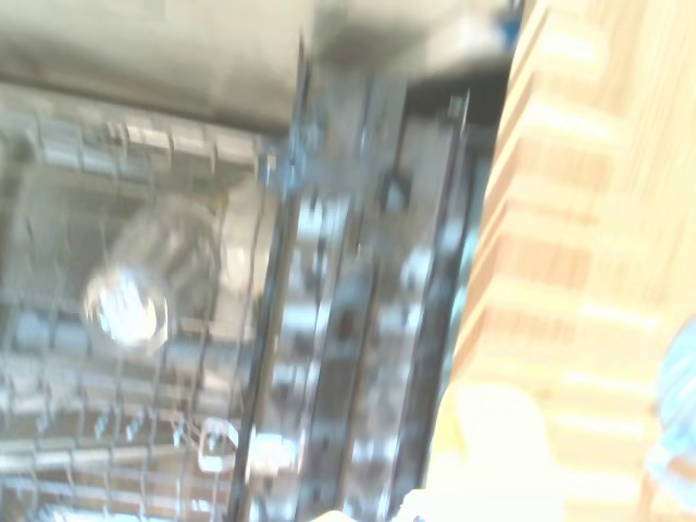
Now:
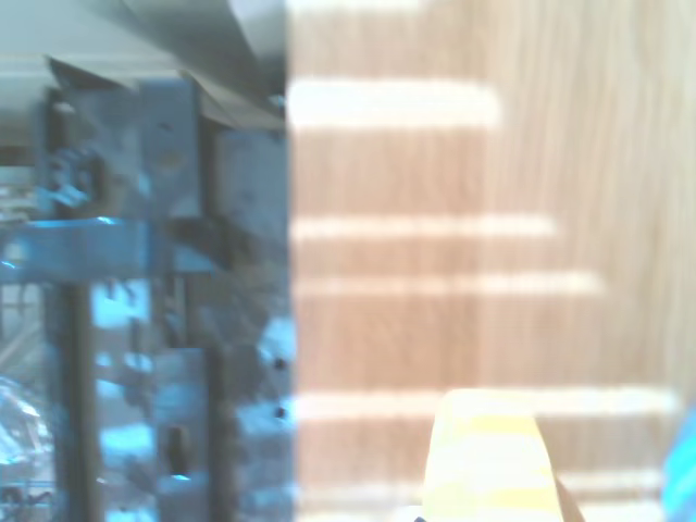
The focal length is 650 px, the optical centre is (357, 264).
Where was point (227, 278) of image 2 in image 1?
[394, 220]
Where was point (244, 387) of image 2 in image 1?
[387, 293]
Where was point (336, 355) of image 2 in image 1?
[516, 262]
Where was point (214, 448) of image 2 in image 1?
[362, 328]
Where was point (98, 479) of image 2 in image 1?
[276, 337]
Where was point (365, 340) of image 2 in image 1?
[532, 257]
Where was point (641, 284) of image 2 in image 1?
[666, 257]
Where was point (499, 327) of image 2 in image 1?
[597, 265]
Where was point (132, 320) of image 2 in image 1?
[324, 235]
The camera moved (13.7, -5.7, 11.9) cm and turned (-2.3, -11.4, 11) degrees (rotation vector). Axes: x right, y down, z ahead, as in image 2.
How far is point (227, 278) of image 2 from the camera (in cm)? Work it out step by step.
In image 1: (394, 220)
Lens distortion: small
With the camera's turn undone = (394, 220) rotated by (2.3, 11.4, -11) degrees = (514, 173)
Disparity in x = 514 - 227 = 287 px
Pixels from centre = 514 - 357 = 157 px
Depth = (focal length · move right - pixels from centre · move ahead) / disparity = (650 · 13.7 - 157 · 11.9) / 287 = (8905 - 1868.3) / 287 = 7036.7 / 287 = 24.5 cm
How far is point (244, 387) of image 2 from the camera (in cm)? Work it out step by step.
In image 1: (387, 293)
Lens distortion: small
With the camera's turn undone = (387, 293) rotated by (2.3, 11.4, -11) degrees = (521, 248)
Disparity in x = 521 - 244 = 277 px
Pixels from centre = 521 - 357 = 164 px
Depth = (focal length · move right - pixels from centre · move ahead) / disparity = (650 · 13.7 - 164 · 11.9) / 277 = (8905 - 1951.6) / 277 = 6953.4 / 277 = 25.1 cm
